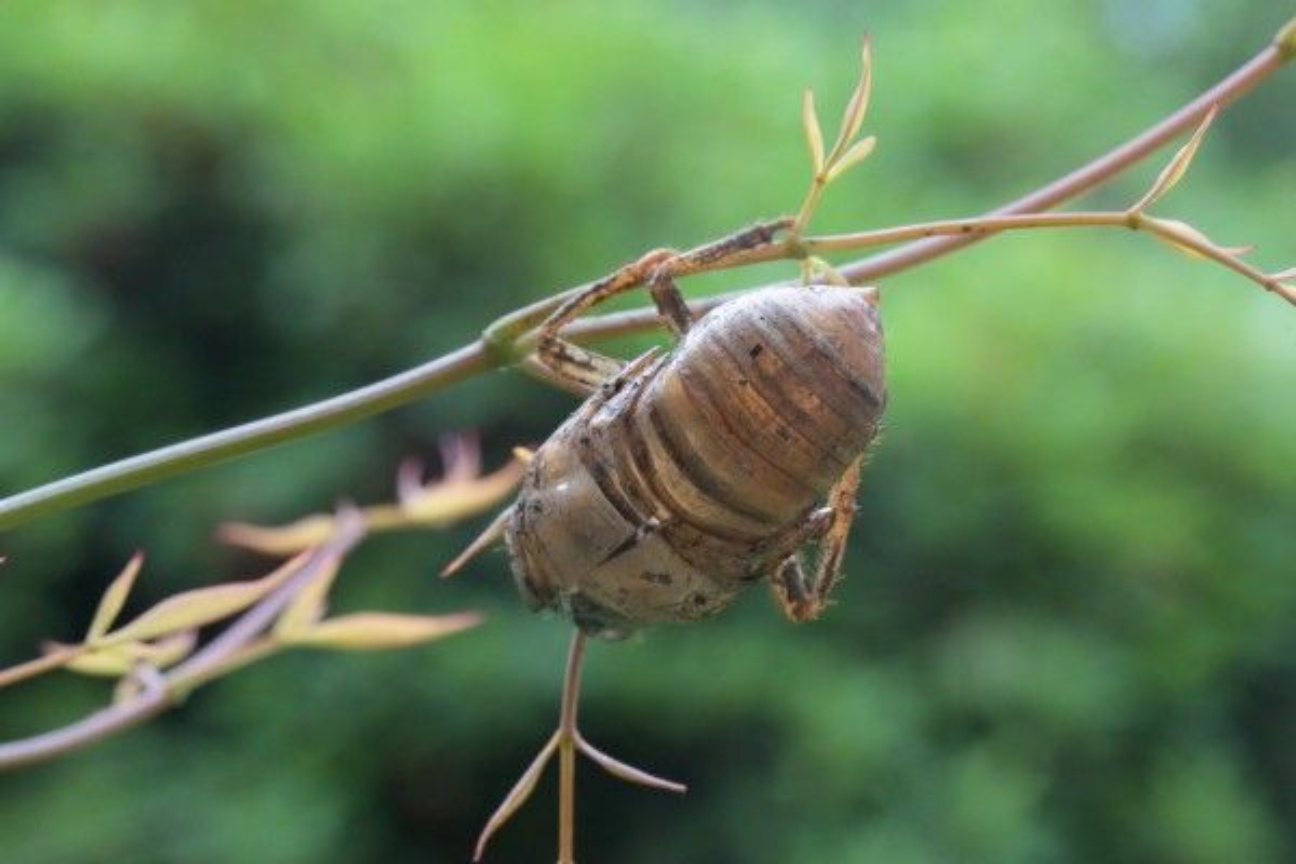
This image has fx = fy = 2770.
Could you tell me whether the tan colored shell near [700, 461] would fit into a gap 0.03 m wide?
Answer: Yep.
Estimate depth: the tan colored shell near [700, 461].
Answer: About 17 cm.
